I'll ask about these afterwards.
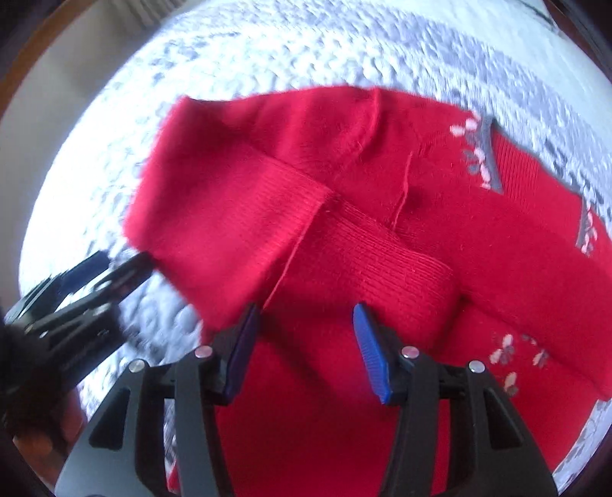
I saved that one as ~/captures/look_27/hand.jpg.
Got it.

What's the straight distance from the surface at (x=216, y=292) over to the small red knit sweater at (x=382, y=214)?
0.102 meters
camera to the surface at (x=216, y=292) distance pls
0.122 meters
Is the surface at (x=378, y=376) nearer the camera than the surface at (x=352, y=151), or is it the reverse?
the surface at (x=378, y=376)
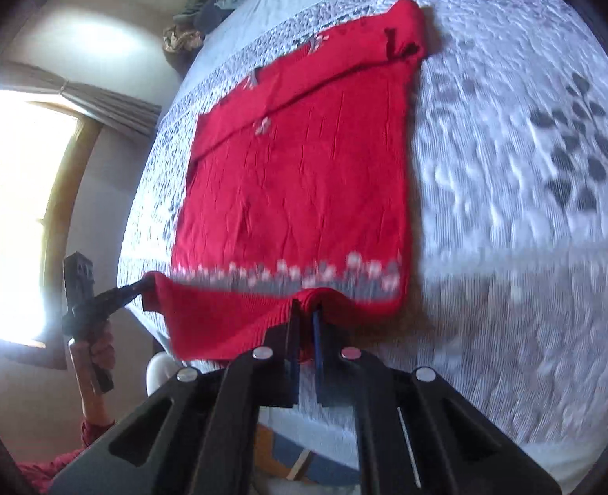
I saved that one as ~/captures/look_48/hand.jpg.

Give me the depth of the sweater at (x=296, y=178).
0.255 meters
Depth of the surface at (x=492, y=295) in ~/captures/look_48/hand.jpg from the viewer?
0.123 meters
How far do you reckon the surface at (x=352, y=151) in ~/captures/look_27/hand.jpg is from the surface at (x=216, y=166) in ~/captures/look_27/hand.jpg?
0.087 meters
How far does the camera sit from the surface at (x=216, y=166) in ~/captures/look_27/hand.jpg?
0.137 meters
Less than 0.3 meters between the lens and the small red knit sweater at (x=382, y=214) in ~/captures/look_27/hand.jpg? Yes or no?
yes
